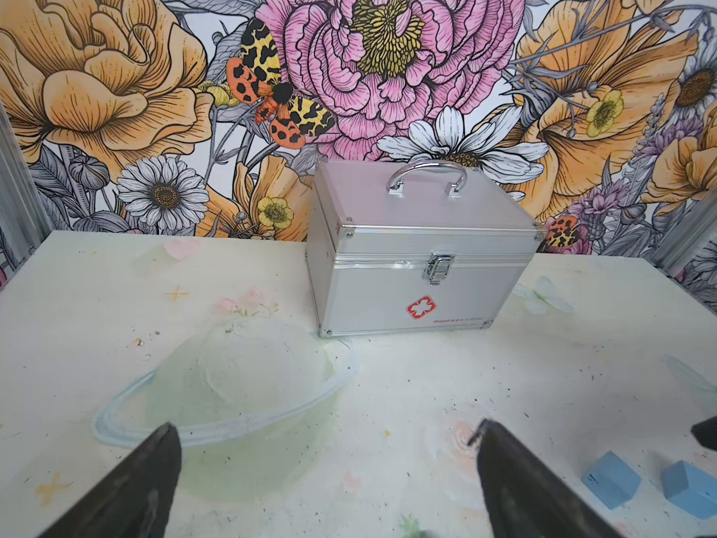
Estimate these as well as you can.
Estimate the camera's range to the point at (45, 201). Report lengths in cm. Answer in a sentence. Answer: In camera coordinates, the point at (45, 201) has a depth of 45.6 centimetres.
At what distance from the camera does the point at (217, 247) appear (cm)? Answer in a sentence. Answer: Seen from the camera, the point at (217, 247) lies at a depth of 51.1 centimetres.
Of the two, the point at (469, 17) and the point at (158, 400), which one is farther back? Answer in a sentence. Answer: Measured from the camera, the farther of the point at (469, 17) and the point at (158, 400) is the point at (469, 17).
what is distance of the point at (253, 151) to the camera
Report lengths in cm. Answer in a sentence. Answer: From where the picture was taken, the point at (253, 151) is about 47.2 centimetres away.
